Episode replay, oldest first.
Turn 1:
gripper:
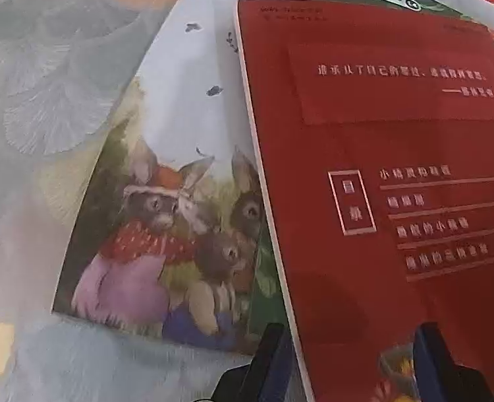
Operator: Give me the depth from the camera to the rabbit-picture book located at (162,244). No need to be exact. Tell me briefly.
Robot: 149 mm from the camera.
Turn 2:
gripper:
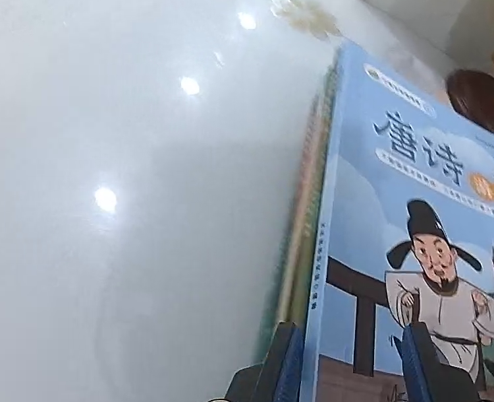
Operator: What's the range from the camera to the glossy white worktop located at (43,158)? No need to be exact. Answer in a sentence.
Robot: I'd estimate 208 mm.
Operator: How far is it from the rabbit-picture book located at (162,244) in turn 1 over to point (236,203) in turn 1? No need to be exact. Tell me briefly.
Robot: About 33 mm.
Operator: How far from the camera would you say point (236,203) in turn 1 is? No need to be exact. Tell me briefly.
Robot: Approximately 158 mm.
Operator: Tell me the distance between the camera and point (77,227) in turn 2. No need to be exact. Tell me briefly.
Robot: Maybe 194 mm.
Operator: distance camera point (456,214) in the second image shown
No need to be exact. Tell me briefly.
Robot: 183 mm or so.
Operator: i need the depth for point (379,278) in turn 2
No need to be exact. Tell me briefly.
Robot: 144 mm.
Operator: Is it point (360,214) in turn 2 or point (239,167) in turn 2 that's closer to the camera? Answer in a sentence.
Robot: Point (360,214) in turn 2 is closer.
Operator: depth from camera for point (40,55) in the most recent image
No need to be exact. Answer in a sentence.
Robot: The depth is 245 mm.
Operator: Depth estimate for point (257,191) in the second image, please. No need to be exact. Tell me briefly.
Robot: Depth: 237 mm.
